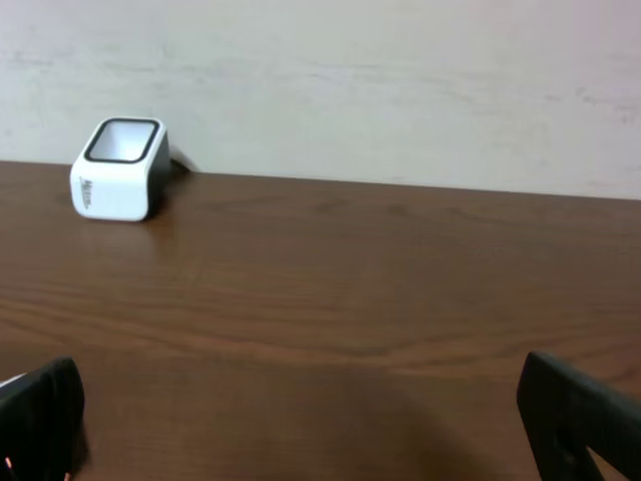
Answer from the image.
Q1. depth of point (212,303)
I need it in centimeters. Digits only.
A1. 36.2

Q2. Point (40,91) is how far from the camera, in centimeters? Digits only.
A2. 54.6

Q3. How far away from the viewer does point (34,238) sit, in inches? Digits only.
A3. 16.9

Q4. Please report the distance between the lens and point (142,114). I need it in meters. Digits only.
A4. 0.558

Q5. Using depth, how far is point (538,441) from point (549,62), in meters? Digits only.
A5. 0.541

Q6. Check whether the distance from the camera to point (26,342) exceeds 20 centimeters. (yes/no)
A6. Yes

